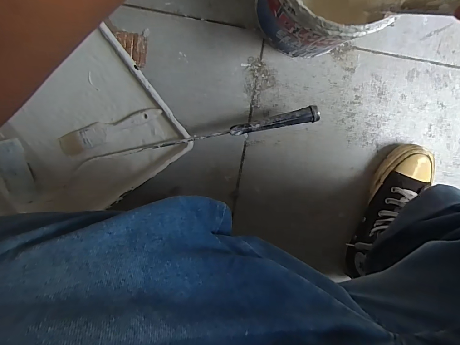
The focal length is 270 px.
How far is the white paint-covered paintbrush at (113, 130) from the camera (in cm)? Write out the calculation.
Edges: (61, 148), (161, 110)
Real size across the view ≈ 18.6 cm
Apparent size = sqrt((161 - 61)^2 + (148 - 110)^2) = 107 px
Depth = focal length * real size / apparent size = 270 * 18.6 / 107 = 46.9 cm
